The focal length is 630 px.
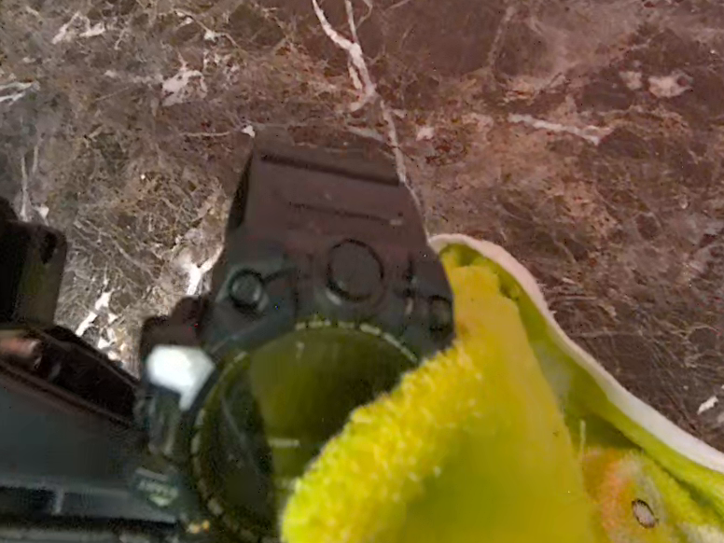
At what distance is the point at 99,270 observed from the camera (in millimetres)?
347

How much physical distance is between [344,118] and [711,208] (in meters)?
0.172

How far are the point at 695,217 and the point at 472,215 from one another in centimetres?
9.0

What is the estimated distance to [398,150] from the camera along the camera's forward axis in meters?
0.316

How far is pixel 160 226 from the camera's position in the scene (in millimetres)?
343

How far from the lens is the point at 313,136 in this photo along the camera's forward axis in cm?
33.2

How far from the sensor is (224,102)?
0.355 metres

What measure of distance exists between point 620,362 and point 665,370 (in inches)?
0.63

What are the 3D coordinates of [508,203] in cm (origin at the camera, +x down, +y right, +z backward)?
(-3.0, 6.6, -29.6)

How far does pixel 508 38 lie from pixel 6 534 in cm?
29.5

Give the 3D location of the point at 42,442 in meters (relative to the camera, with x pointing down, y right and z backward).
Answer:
(0.026, -0.053, -0.102)

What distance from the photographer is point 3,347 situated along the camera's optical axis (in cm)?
12.7

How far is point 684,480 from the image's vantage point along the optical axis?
0.806 feet

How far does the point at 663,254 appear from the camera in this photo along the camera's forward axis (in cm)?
27.2

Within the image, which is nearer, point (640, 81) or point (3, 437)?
point (3, 437)

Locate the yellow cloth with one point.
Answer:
(489,508)

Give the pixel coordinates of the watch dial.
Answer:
(262, 414)
